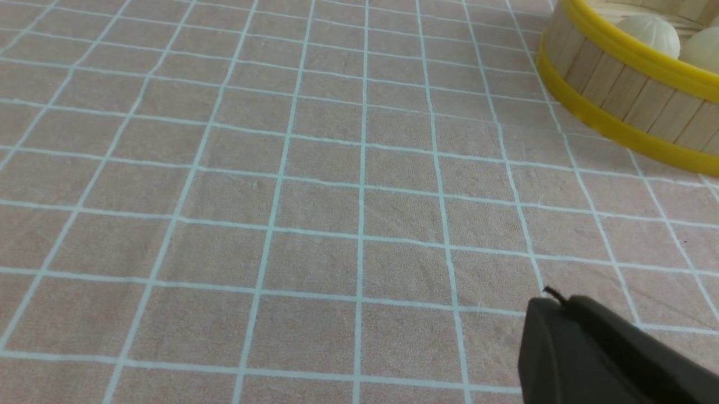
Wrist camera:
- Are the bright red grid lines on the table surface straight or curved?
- The grid lines are pale blue, not bright red, and they are roughly straight.
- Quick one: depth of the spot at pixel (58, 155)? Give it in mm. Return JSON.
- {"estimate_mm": 281}
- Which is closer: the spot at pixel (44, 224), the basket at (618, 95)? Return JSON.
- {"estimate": "spot at pixel (44, 224)"}
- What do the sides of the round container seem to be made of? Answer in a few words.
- Wood or bamboo strips
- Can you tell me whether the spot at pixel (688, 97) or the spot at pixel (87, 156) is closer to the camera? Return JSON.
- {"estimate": "spot at pixel (87, 156)"}
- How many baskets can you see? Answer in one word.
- One
